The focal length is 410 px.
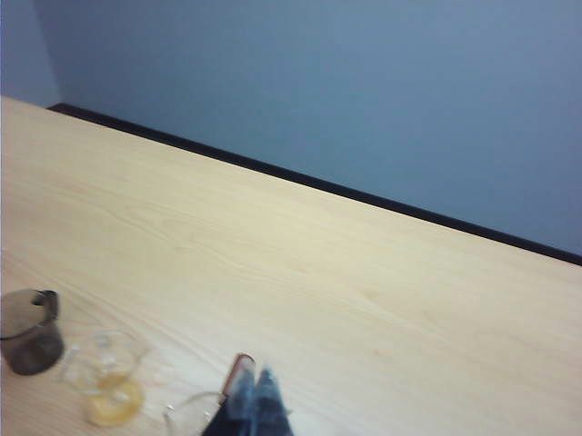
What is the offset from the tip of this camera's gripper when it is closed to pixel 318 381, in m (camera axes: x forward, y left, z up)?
(0.316, -0.031, -0.127)

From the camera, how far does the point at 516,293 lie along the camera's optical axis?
532 mm

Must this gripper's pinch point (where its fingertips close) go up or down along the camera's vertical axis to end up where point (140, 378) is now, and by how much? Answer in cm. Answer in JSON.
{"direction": "down", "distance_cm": 11.9}

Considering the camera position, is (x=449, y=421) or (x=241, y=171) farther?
(x=241, y=171)

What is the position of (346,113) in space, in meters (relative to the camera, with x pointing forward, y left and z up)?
(1.609, -0.194, 0.404)

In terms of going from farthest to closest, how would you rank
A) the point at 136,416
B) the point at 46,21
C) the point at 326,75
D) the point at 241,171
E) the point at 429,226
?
1. the point at 46,21
2. the point at 326,75
3. the point at 241,171
4. the point at 429,226
5. the point at 136,416

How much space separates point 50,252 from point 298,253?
31.7 cm

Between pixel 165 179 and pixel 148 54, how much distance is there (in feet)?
4.489

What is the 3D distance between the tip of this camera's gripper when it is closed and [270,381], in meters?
0.338

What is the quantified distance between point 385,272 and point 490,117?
1126 millimetres

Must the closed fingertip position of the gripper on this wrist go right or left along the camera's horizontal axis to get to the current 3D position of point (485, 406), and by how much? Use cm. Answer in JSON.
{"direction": "right", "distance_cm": 19.3}

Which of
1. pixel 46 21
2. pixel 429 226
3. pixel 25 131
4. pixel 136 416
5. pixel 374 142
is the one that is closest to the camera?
pixel 136 416

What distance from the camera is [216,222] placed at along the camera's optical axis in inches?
23.64

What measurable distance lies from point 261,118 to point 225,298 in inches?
54.65

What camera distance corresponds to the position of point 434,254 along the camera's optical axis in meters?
0.581

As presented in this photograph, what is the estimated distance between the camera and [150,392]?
390 mm

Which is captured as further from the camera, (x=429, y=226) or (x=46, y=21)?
(x=46, y=21)

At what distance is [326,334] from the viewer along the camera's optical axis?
45.8 centimetres

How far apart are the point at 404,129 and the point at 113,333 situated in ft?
4.467

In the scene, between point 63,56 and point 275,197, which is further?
point 63,56

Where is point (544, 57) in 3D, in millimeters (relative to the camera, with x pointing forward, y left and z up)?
(1264, -756, 485)

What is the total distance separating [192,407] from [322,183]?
1.549 metres

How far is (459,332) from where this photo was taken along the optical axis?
475mm

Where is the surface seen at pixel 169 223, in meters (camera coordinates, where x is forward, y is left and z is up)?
(0.592, 0.181, -0.010)

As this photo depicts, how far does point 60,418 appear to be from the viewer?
0.365 m

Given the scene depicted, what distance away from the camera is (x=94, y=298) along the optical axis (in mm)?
474

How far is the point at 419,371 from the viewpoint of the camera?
43.0cm
